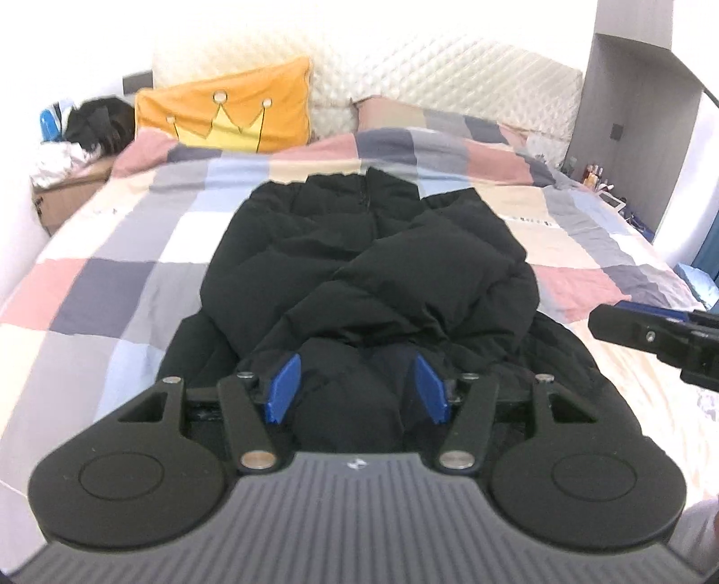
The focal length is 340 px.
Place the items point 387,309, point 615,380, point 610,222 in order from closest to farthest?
point 387,309 → point 615,380 → point 610,222

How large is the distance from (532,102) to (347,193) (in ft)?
3.38

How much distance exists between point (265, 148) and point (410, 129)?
0.43 metres

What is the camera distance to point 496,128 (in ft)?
3.59

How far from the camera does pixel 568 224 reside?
794mm

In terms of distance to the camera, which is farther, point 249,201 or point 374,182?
point 374,182

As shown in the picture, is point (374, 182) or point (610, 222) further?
point (610, 222)

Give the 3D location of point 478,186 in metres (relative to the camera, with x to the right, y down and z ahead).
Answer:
(0.349, -0.267, 0.885)

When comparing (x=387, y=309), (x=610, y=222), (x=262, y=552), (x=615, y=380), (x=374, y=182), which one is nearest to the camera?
(x=262, y=552)

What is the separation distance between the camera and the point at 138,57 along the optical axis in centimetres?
87.8

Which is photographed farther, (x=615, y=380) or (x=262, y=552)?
(x=615, y=380)

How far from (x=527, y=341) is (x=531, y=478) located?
0.34 meters

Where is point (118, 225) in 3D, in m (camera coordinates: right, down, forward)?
(-0.504, -0.117, 0.583)

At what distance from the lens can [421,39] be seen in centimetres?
94.9

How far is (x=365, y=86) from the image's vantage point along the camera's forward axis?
3.396ft

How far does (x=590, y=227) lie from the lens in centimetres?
79.0

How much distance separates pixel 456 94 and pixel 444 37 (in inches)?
8.88

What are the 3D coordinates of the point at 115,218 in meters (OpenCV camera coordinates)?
(-0.533, -0.138, 0.601)

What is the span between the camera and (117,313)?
15.91 inches

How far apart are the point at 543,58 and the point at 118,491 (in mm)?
1544

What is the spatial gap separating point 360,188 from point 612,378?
1.820ft

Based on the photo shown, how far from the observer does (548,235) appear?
0.74m

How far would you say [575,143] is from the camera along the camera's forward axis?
121.5cm
